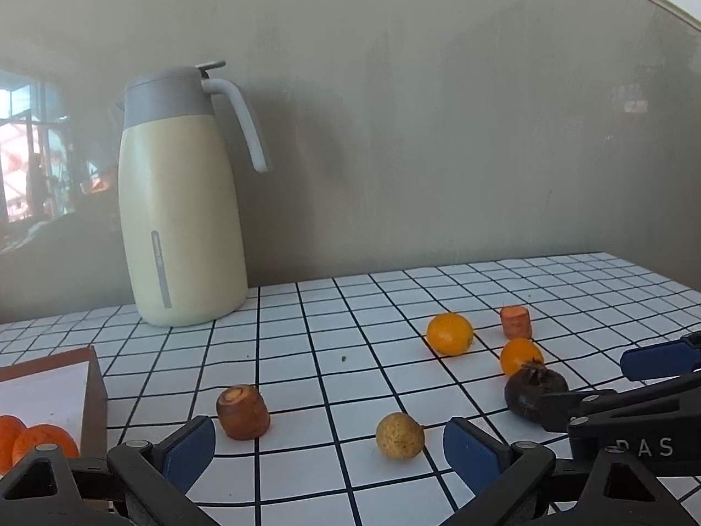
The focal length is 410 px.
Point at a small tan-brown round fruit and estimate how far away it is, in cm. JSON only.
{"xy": [399, 433], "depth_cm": 20.3}
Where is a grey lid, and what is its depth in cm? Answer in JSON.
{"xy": [170, 94], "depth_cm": 33.6}
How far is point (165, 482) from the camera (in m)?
0.078
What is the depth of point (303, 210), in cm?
52.5
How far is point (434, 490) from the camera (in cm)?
19.0
